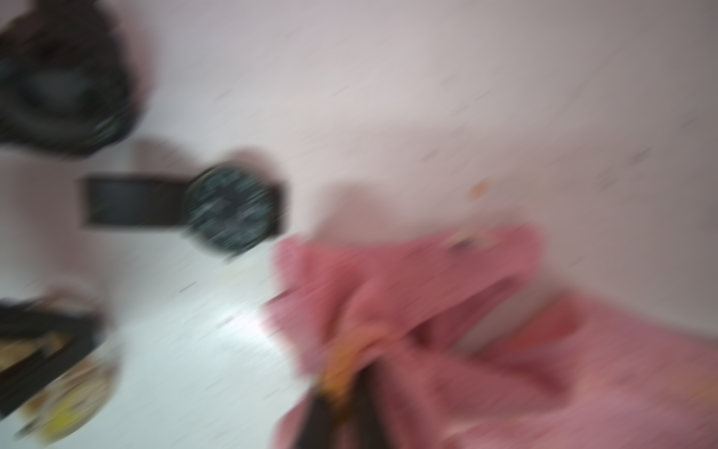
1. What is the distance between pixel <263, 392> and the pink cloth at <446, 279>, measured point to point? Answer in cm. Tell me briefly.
About 11.4 cm, straight-line.
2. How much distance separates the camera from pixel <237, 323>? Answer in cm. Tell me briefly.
It's 13.7 cm away.
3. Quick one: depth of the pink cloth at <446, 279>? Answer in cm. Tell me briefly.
The depth is 10.7 cm.
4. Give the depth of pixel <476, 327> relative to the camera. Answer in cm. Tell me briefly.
Depth: 11.8 cm.
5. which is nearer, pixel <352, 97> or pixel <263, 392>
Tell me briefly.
The nearer one is pixel <352, 97>.
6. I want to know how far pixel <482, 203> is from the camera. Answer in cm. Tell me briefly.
That's 11.4 cm.
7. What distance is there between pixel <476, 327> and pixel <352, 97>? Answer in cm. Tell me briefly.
Close to 11.6 cm.
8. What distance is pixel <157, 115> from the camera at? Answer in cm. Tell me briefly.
Maybe 13.1 cm.
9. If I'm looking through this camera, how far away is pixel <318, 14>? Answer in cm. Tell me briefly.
11.5 cm from the camera.
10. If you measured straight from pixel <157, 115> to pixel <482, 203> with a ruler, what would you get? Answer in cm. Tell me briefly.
Just about 16.7 cm.
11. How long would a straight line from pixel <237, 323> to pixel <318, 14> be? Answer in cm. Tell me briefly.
Close to 14.9 cm.
